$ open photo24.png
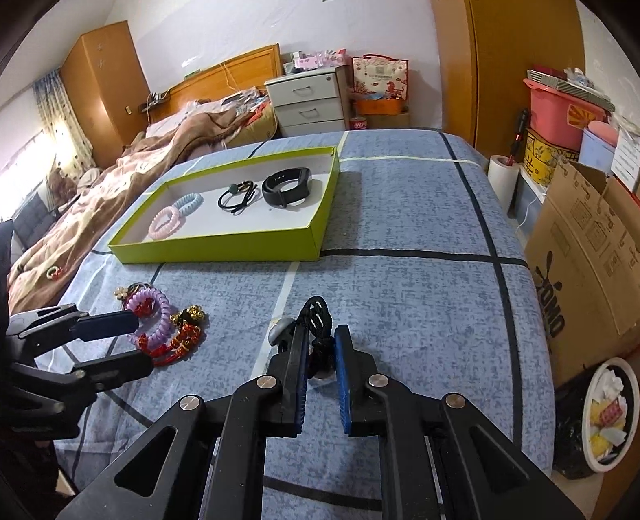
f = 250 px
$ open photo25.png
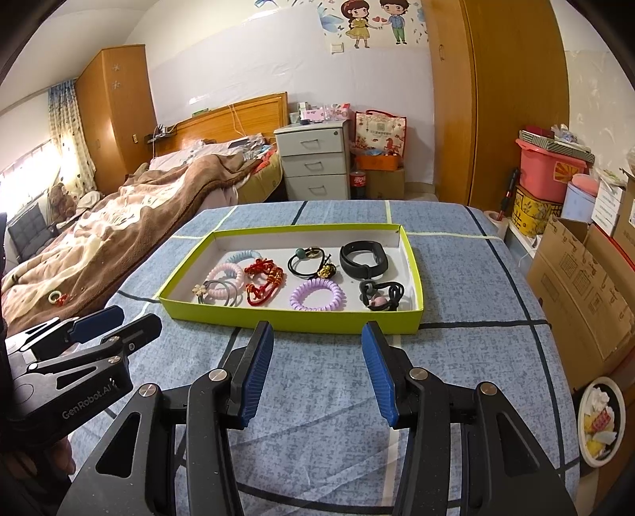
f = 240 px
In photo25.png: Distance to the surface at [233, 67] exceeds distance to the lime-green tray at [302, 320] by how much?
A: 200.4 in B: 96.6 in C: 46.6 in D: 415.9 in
C
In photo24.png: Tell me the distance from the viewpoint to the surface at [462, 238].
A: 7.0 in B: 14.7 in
A
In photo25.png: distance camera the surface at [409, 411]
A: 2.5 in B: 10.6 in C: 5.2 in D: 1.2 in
A
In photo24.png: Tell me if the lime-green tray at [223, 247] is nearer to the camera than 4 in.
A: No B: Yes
A
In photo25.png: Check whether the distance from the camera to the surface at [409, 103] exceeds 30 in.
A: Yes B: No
A
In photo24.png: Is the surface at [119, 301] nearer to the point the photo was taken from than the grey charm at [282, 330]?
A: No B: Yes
A
